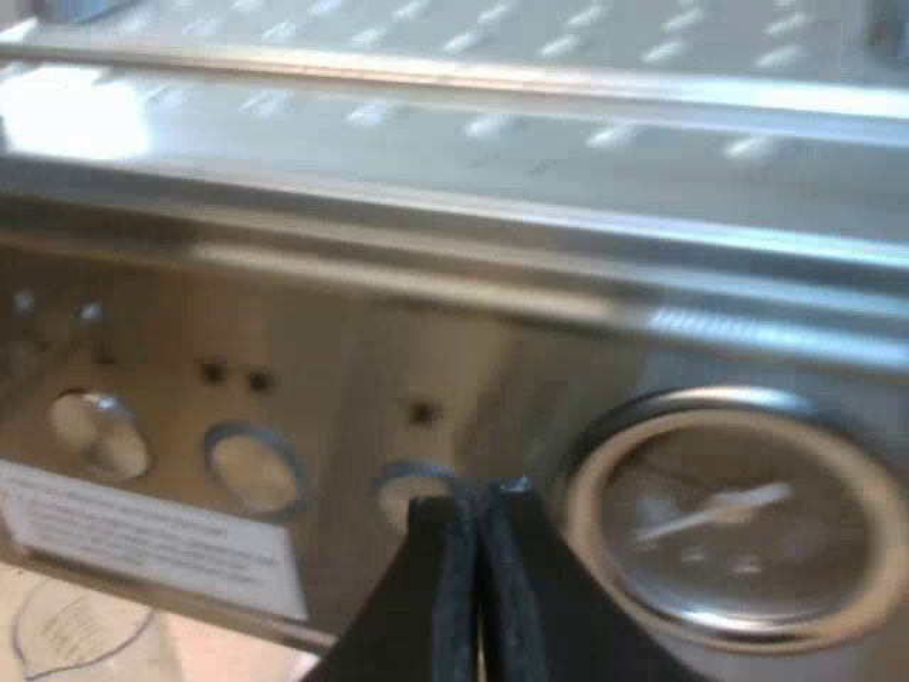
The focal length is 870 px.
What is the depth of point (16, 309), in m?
0.14
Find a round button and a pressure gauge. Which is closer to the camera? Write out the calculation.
Round button: at (93, 425), depth ≈ 15.1 cm
Pressure gauge: at (740, 524), depth ≈ 11.9 cm
Compare the depths: 11.9 < 15.1
Closer to the camera: pressure gauge
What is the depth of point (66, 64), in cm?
15.3
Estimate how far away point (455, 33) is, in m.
0.15
